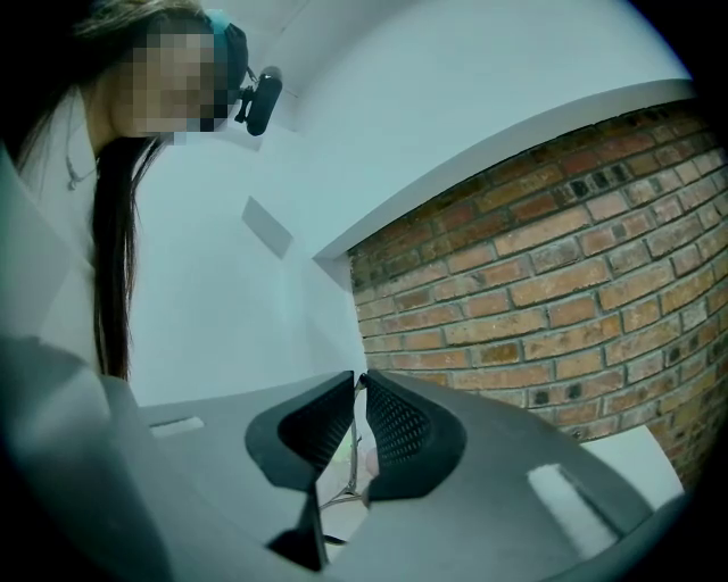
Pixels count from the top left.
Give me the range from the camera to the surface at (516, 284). 0.301 m
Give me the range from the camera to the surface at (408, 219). 0.492 m
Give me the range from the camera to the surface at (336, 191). 0.476 m
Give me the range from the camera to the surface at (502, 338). 0.313 m
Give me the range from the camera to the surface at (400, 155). 0.328 m
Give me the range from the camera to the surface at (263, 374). 0.411 m
